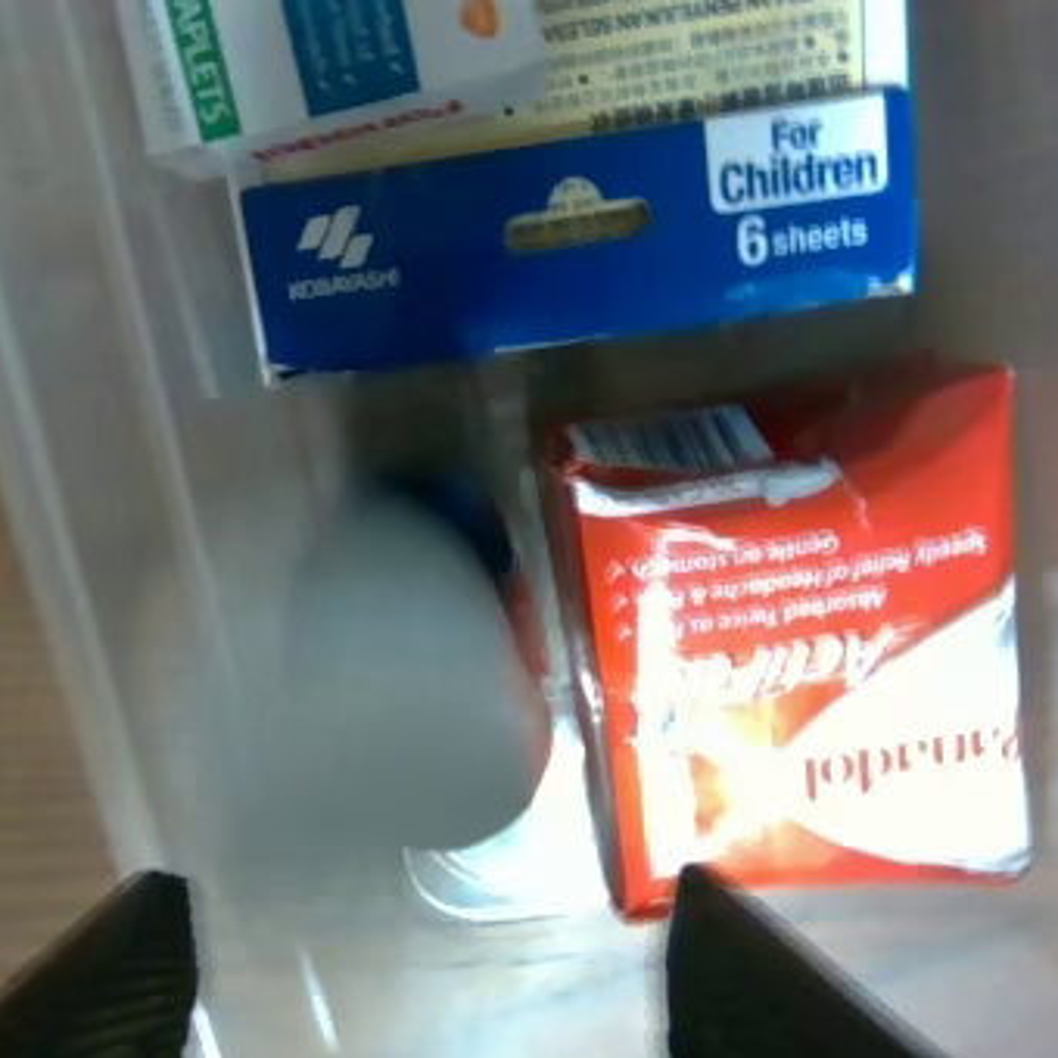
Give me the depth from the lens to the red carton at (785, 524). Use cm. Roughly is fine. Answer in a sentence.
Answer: The depth of the red carton at (785, 524) is 15 centimetres.
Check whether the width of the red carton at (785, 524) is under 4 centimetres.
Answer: No.
